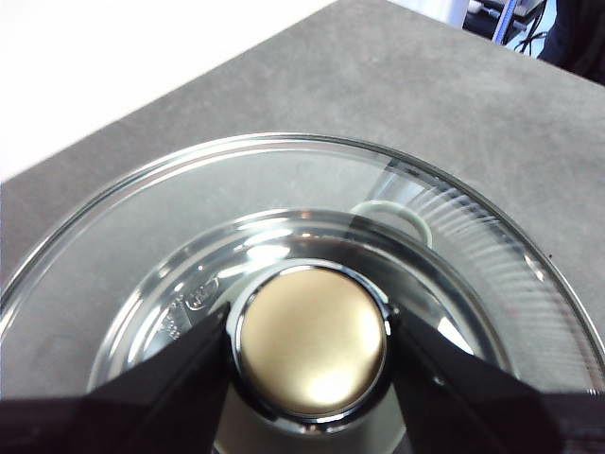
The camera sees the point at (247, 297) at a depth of 0.109m.
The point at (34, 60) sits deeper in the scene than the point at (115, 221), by 0.271m.
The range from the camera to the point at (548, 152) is 0.564m.
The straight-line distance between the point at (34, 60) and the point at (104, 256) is 0.386m.
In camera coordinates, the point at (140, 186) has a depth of 0.185m.
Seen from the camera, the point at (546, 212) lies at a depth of 0.502m.
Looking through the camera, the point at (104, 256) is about 0.187m away.
